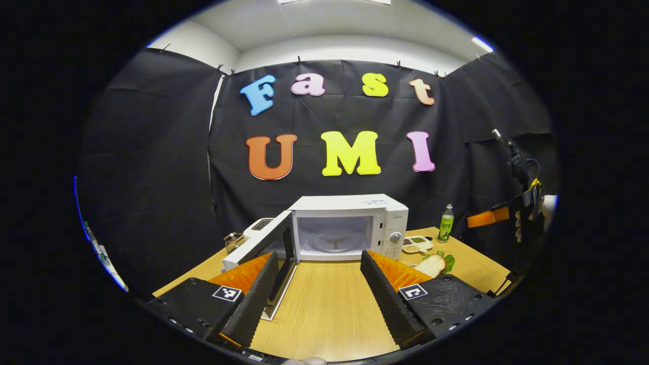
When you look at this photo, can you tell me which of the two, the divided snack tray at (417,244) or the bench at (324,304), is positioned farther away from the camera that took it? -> the divided snack tray
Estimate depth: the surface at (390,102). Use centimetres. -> 87.1 centimetres
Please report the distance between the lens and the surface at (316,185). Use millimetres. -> 896 millimetres
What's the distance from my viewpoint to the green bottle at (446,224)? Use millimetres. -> 538 millimetres
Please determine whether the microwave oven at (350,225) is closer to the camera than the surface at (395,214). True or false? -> false
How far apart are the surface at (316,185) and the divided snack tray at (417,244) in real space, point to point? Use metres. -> 0.619 metres
